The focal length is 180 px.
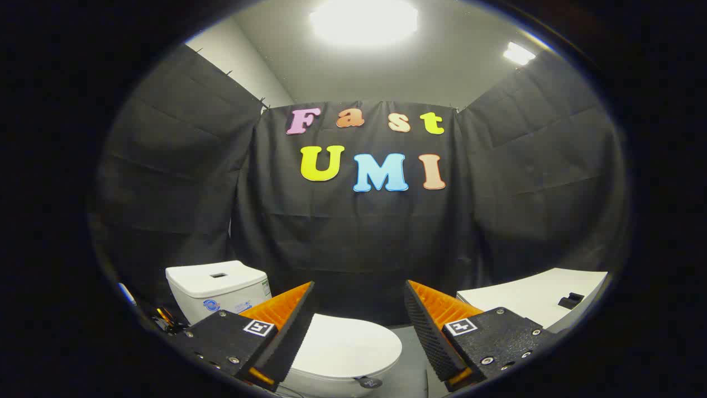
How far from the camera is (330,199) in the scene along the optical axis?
3.876ft

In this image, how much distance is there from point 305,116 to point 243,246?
1248 millimetres

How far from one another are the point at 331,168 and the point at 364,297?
1.025m

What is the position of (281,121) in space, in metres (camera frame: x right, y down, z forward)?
(-0.615, -0.752, 1.337)

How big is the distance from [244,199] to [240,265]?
73.7 centimetres

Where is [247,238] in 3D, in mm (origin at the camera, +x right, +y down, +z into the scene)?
(-744, 309, 1101)

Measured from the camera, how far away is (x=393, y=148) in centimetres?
124.2

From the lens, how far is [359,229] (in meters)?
1.133

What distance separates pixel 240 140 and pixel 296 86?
1610 millimetres

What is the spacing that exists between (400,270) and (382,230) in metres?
0.325

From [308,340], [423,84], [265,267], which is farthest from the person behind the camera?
[423,84]

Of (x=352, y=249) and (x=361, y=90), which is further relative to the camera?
(x=361, y=90)

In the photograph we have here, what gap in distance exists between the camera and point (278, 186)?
1202 mm

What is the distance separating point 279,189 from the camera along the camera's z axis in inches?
47.17

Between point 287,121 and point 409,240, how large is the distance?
1.414 meters

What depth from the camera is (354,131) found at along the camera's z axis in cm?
129.7

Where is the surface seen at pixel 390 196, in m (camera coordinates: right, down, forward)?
(0.237, -0.020, 1.169)

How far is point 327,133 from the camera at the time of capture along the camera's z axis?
1299 mm

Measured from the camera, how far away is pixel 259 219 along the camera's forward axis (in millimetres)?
1170

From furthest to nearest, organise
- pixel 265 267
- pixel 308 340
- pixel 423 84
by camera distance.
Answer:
pixel 423 84, pixel 265 267, pixel 308 340

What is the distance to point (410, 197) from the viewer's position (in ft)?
3.825

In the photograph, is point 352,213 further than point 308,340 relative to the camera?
Yes
